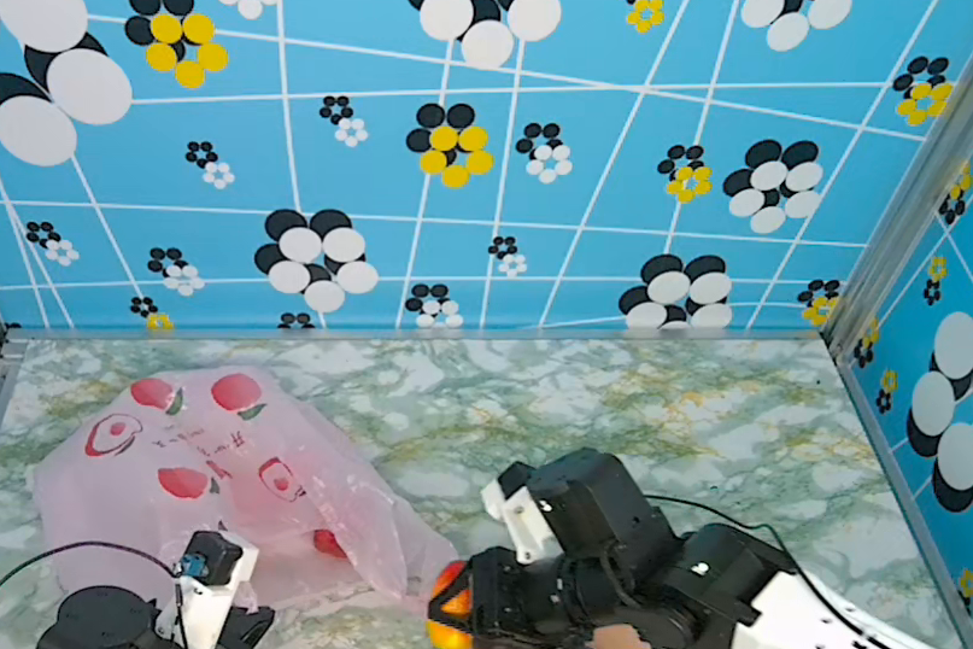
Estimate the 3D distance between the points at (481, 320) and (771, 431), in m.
0.406
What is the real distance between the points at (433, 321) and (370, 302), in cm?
9.6
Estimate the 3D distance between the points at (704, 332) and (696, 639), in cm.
81.3
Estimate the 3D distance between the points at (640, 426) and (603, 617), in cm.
54.4
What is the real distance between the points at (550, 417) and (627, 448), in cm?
10.2
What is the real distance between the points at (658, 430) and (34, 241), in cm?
83.9
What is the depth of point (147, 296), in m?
1.224
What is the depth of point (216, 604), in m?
0.634
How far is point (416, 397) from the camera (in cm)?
116.4
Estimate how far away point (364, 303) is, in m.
1.244
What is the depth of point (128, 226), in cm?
114.5
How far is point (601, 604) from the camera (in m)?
0.630
